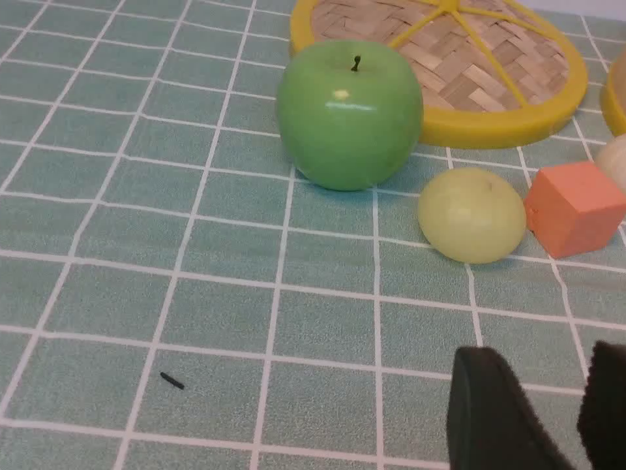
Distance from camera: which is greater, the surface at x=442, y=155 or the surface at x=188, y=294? The surface at x=442, y=155
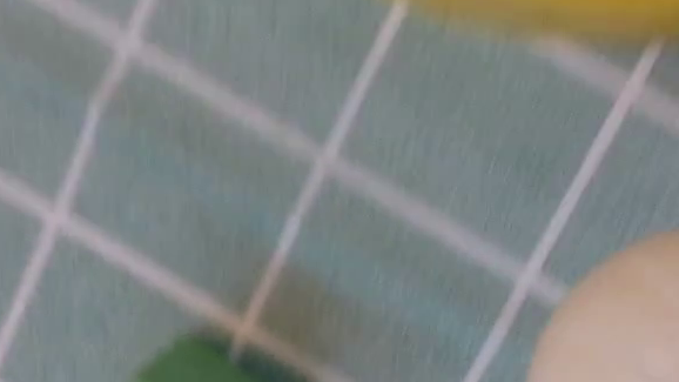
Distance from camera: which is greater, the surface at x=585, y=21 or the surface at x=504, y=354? The surface at x=504, y=354
